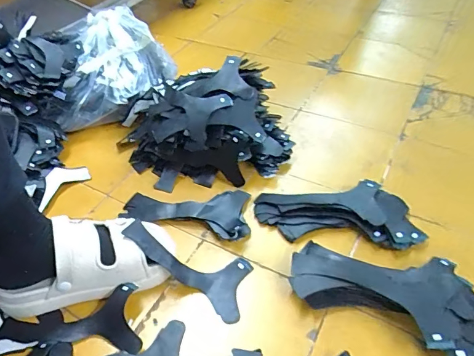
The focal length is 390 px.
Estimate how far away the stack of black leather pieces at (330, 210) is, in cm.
61.9
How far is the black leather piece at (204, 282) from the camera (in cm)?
55.9
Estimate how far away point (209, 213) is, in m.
0.654
